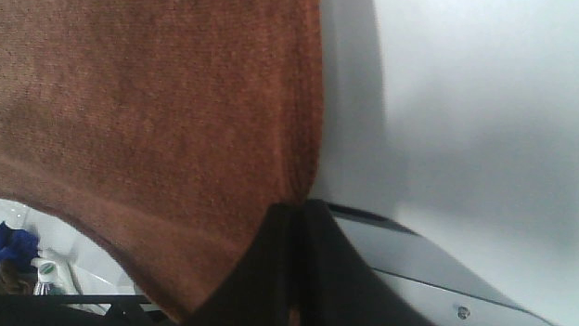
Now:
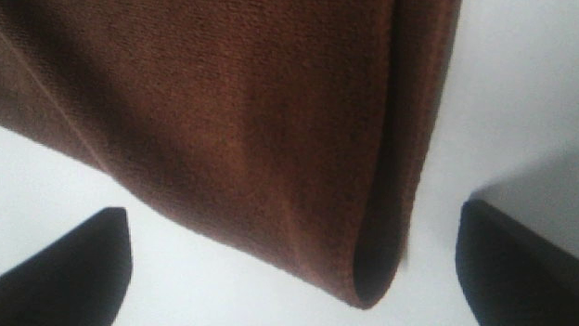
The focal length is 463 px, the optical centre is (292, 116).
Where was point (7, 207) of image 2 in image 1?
out of view
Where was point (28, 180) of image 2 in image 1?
out of view
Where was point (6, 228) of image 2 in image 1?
out of view
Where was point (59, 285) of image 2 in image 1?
on the gripper
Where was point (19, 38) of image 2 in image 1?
out of view
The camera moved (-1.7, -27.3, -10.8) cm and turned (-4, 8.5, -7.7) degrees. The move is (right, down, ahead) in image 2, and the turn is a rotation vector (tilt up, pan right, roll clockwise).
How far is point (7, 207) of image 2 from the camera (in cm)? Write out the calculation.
Match in image 1: out of view, so can't triangulate
Depth by eye ~ 25.5 cm
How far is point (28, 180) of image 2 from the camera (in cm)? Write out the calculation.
Match in image 1: out of view, so can't triangulate
Depth by eye ~ 23.3 cm
